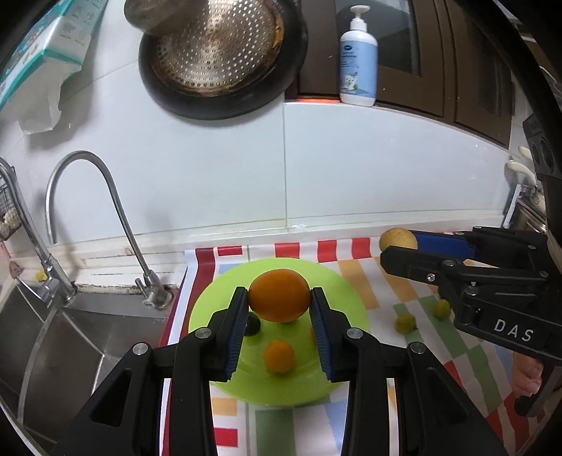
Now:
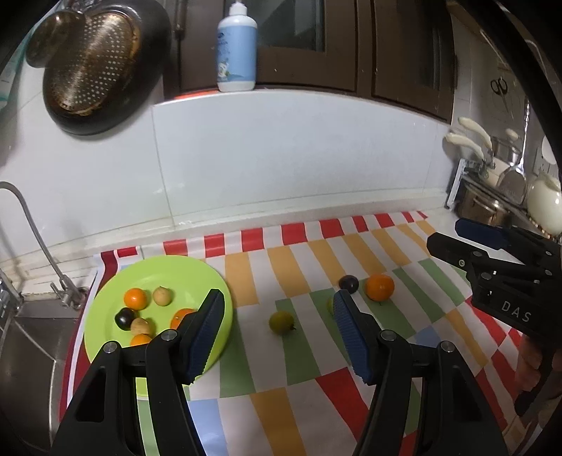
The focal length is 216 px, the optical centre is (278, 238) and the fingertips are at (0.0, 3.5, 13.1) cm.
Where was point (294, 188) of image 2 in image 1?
[393, 203]
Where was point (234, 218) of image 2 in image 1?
[346, 226]
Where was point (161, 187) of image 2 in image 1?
[281, 187]
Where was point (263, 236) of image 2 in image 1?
[370, 246]
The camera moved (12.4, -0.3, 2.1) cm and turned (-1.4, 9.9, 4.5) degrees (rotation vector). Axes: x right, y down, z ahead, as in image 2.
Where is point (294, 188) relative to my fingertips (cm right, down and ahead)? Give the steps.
In image 1: (393, 203)
Lens distortion: too large to triangulate
Depth ≈ 36.4 cm
Right of the camera ≈ 2.7 cm
Down from the camera ≈ -8.6 cm
From the fingertips = (right, down, depth) − fingertips = (2.7, -8.6, 36.4) − (0.0, 3.5, 13.1) = (2.7, -12.1, 23.3) cm
Is that point where the fingertips would close? no
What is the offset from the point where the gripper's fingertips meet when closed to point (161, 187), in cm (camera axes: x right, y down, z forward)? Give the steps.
In image 1: (281, 187)
Lens distortion: too large to triangulate
Depth ≈ 29.2 cm
Right of the camera ≈ -18.1 cm
Down from the camera ≈ -7.8 cm
From the fingertips = (right, down, depth) − fingertips = (-18.1, -7.8, 29.2) − (0.0, 3.5, 13.1) = (-18.1, -11.3, 16.1) cm
Is that point where the fingertips would close? no
